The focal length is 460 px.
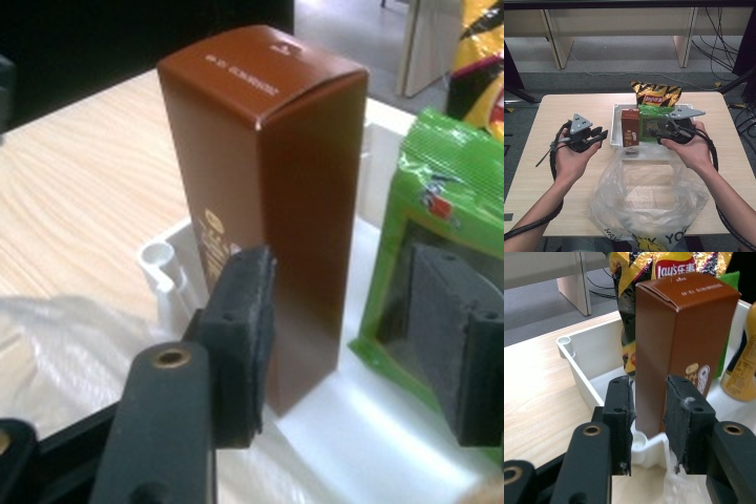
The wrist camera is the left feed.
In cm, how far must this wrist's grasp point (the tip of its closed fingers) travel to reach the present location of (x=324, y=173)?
6.0

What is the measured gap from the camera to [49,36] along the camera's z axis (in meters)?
1.07

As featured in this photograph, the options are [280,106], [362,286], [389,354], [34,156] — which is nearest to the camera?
[280,106]

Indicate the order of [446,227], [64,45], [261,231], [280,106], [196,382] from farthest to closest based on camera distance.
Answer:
[64,45], [446,227], [261,231], [280,106], [196,382]

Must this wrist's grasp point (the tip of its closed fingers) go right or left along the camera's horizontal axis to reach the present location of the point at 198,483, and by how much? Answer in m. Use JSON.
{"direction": "left", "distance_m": 0.026}

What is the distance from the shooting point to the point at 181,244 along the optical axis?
260mm

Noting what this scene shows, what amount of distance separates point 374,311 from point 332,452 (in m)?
0.08

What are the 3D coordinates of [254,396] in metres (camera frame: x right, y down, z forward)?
(0.001, 0.025, 0.079)

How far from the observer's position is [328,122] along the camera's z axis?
0.477 feet

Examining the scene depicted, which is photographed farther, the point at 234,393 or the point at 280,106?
the point at 280,106

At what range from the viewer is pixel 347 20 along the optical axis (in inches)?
89.91

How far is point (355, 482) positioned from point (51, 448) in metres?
0.21

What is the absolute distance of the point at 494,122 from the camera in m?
0.19

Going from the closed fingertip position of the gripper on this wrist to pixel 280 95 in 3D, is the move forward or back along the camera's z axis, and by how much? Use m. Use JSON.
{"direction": "forward", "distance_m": 0.024}

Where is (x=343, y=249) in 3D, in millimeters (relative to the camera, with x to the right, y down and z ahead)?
(40, -1, 197)

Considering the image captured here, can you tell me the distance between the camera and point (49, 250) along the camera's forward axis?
37.0cm

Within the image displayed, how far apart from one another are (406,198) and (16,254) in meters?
0.30

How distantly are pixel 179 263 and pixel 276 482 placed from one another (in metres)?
0.13

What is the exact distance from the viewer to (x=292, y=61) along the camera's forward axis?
0.480ft

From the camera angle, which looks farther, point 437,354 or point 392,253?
point 392,253

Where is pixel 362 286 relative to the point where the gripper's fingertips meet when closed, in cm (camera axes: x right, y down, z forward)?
(5.7, 1.8, 20.4)

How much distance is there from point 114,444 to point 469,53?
210 millimetres

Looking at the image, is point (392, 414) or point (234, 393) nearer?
point (234, 393)

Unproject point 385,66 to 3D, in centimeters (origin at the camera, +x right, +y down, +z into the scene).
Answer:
(57.8, -80.5, 192.1)

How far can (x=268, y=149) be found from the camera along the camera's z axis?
0.445 feet

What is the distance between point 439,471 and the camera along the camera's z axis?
0.752 ft

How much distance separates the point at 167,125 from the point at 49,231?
17.0cm
